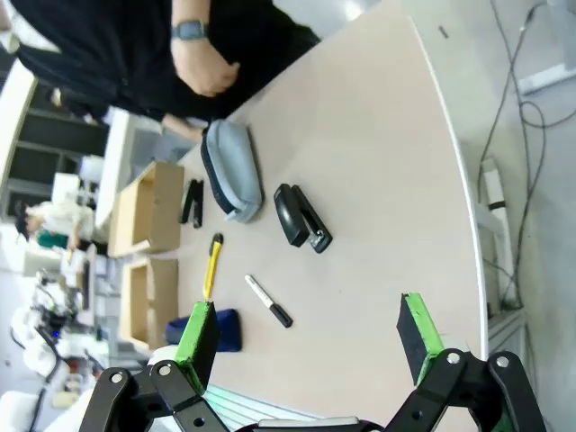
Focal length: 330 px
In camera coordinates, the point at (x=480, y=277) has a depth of 292mm.
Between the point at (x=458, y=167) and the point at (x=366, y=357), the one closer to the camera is the point at (x=458, y=167).
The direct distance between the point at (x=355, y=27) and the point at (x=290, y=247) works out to 373mm.
